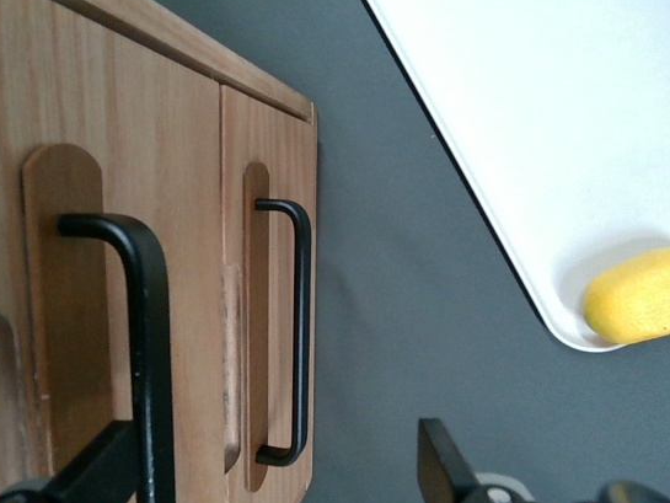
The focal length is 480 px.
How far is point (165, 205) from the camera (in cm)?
20.2
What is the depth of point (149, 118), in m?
0.189
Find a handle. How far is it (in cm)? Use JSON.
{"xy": [268, 455], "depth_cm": 30.4}
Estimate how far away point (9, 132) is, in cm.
13.0
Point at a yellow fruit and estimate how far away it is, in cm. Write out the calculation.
Position in the image: (637, 301)
Endpoints: (631, 259), (651, 338)
Size in the image = sqrt((651 - 631)**2 + (338 - 259)**2) = 81 px
True size ~ 5.2 cm
Distance from the camera = focal length * true size / size in the image = 480 * 5.2 / 81 = 30.8 cm
